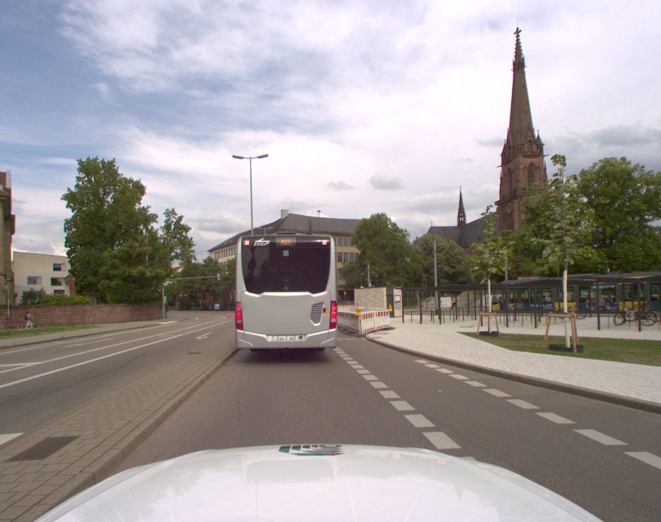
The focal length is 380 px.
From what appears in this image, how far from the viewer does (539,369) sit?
791cm

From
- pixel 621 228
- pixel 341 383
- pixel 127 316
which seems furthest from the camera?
pixel 621 228

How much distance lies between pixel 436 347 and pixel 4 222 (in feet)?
213

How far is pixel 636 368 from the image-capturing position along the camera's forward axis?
8235 millimetres

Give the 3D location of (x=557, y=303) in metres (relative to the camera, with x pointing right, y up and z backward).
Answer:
(18.36, -3.57, -32.60)

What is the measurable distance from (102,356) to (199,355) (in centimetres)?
466

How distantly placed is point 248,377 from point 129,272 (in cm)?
4495

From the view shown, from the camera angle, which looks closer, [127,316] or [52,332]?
[52,332]

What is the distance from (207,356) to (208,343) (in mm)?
5653

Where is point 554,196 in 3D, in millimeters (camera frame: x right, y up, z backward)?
(6933, 1909, -12782)

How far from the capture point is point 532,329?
20.6 metres

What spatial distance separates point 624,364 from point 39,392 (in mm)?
12117

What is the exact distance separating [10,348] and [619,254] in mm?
65364

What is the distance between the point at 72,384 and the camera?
742 cm

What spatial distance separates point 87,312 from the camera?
1577 inches

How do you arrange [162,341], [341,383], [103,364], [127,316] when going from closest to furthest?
[341,383], [103,364], [162,341], [127,316]

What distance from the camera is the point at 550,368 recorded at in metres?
8.22

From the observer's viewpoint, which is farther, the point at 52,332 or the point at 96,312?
the point at 96,312

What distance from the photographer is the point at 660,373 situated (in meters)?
7.71

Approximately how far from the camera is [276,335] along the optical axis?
8915 mm

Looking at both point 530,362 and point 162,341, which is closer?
point 530,362

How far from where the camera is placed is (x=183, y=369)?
7991mm

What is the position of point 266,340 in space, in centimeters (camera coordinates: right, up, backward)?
(-158, -189, -901)
